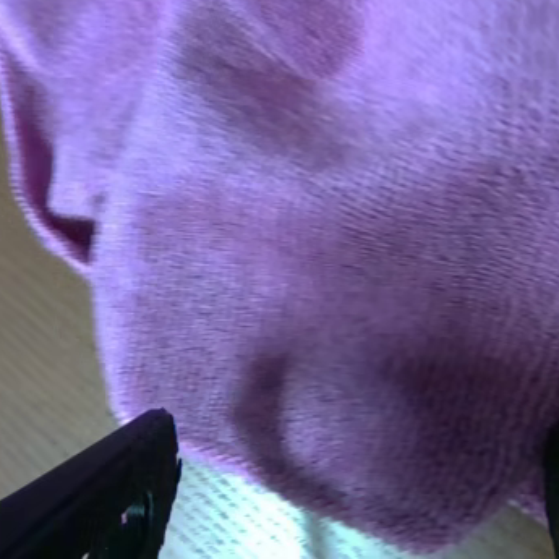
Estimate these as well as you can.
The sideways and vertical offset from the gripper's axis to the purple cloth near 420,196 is 11 mm to the right and 44 mm up.
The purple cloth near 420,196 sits 48 mm from the gripper's fingertips.
